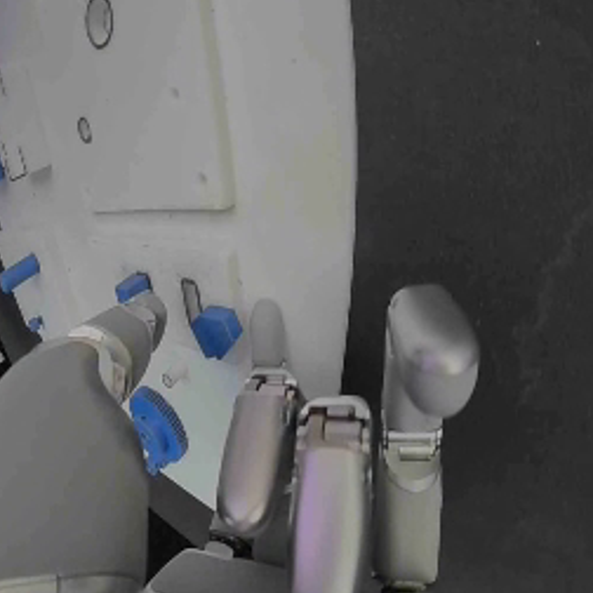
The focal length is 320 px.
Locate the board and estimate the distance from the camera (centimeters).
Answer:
(215,41), 10.7 centimeters

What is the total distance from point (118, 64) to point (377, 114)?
109mm

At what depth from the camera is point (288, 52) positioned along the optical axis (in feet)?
0.34

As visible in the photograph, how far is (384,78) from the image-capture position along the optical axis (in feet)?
0.33

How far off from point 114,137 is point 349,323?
13.0 centimetres

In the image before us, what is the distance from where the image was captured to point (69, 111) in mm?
141

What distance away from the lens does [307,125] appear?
11.1 cm

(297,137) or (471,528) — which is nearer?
(297,137)

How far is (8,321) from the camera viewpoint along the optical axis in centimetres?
34.4

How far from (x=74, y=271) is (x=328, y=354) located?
0.20 meters

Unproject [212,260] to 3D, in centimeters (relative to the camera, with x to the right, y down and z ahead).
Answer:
(-3.7, -1.4, 14.2)

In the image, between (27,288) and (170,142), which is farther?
(27,288)

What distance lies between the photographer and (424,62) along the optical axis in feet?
0.31

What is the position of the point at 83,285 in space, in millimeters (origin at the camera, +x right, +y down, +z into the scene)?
(-161, -12, 211)

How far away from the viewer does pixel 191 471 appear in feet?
0.82

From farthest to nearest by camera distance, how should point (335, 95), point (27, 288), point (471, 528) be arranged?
point (27, 288), point (471, 528), point (335, 95)

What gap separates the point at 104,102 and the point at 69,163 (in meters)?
0.07

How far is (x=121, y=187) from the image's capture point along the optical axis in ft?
0.48
